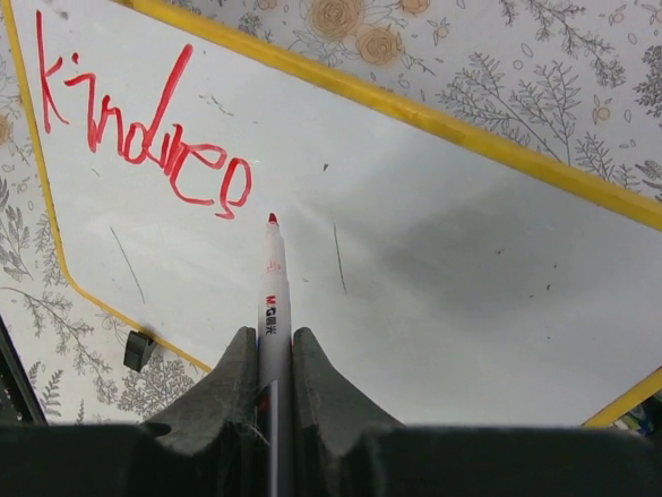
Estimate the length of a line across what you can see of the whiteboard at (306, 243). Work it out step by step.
Actual span ≈ 29.8 cm
Opposite edges: (35, 131), (640, 381)
Apparent span = √((640 − 35)² + (381 − 131)²) = 655 px
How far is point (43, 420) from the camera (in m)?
0.366
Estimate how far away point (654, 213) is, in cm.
14.1
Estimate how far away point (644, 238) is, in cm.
14.7
